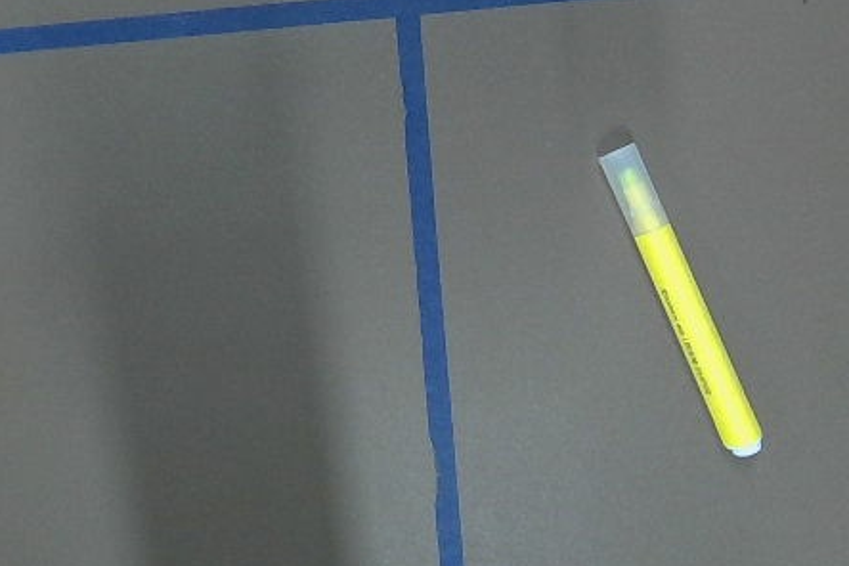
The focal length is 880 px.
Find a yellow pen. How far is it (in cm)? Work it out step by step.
Position in the image: (626, 173)
Opposite edges: (615, 149), (749, 453)
Apparent size = √((749 − 615)² + (453 − 149)²) = 332 px
Physical size ≈ 13.4 cm
Depth = focal length × physical size / apparent size = 880 × 13.4 / 332 = 35.5 cm
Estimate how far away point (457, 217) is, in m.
0.36
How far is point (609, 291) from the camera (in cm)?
36.5
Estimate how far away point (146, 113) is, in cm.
36.8
